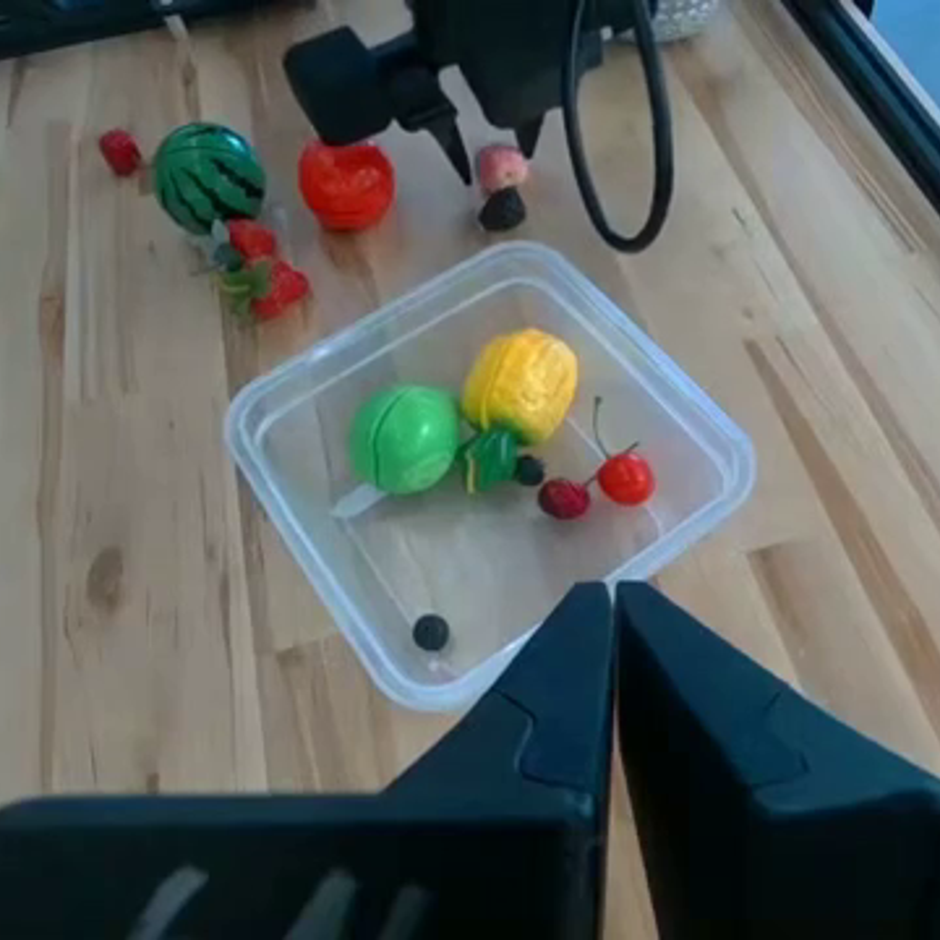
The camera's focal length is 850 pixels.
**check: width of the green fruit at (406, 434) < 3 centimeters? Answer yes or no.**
No.

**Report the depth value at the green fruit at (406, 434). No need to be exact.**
The camera is 38 centimeters from the green fruit at (406, 434).

